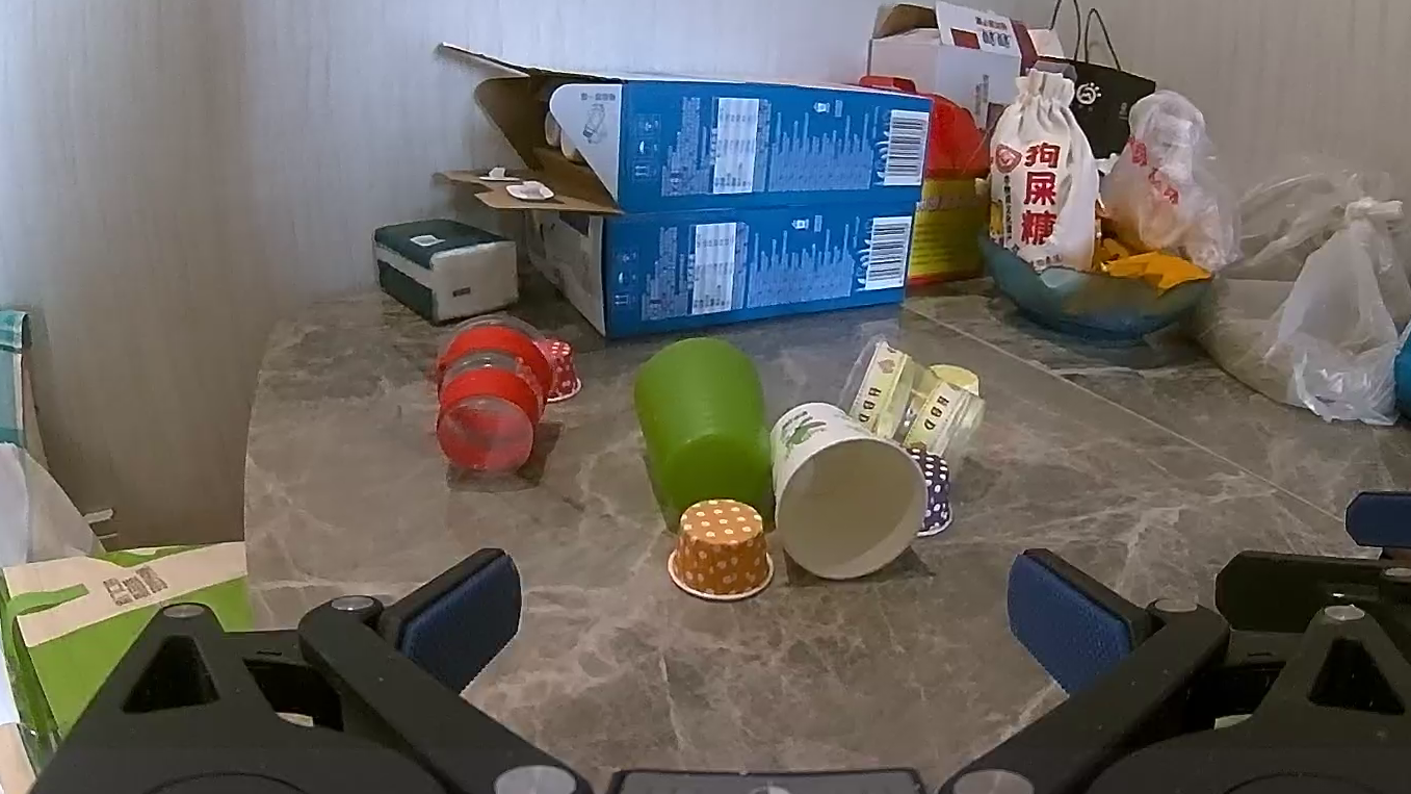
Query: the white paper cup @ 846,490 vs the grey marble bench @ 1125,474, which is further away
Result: the grey marble bench
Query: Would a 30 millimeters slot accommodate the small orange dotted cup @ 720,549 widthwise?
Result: no
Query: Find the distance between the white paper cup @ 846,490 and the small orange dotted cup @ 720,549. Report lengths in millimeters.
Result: 62 millimeters
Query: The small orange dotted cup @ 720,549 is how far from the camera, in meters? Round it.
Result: 0.33 meters
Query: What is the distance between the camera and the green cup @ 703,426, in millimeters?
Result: 376 millimeters
